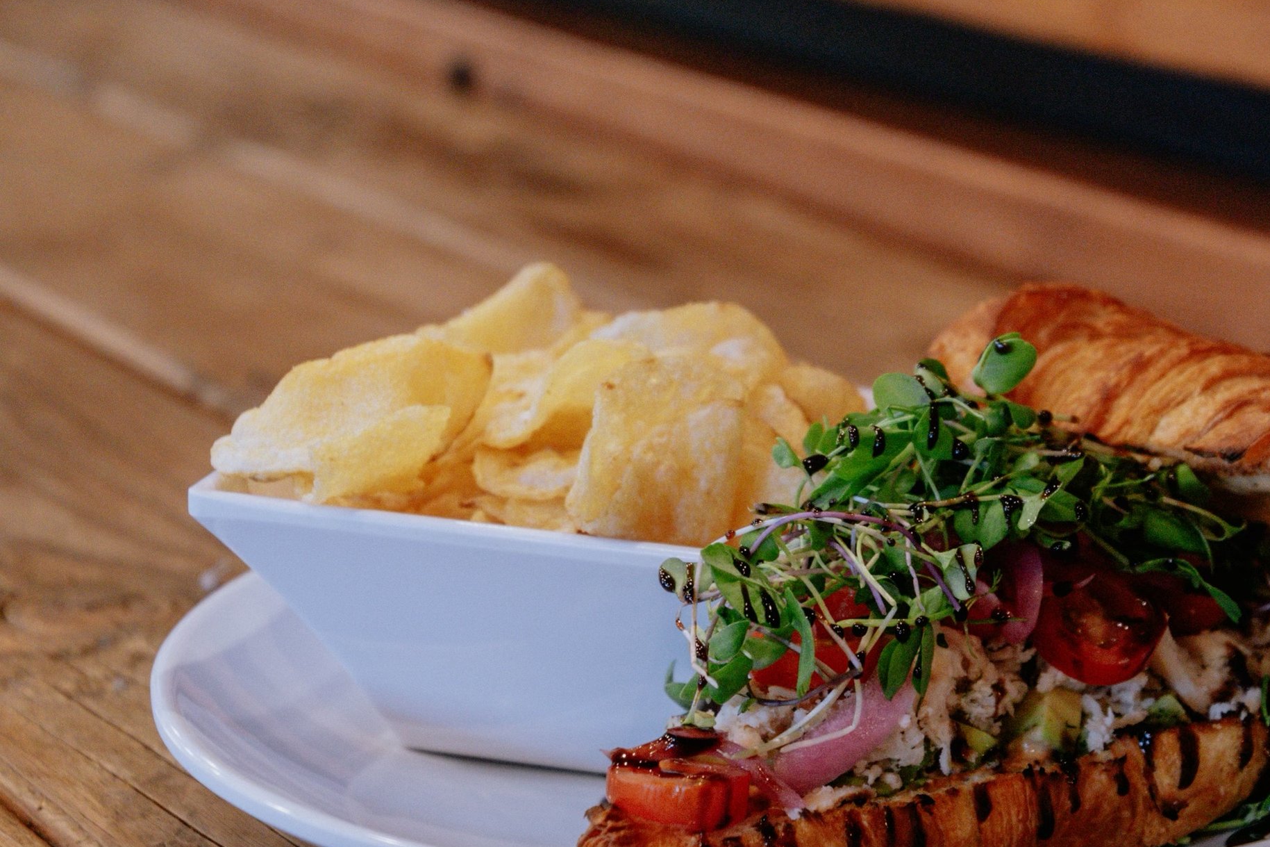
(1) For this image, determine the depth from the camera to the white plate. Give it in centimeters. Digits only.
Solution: 50.4
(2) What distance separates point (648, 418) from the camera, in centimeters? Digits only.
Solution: 49.4
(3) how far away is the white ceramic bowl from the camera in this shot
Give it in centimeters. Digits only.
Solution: 50.3
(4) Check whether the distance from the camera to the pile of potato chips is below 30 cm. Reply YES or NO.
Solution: NO
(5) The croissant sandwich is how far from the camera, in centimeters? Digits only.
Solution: 48.4
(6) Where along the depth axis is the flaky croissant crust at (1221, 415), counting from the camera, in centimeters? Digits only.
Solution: 49.6
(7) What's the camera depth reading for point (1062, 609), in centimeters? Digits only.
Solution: 48.6
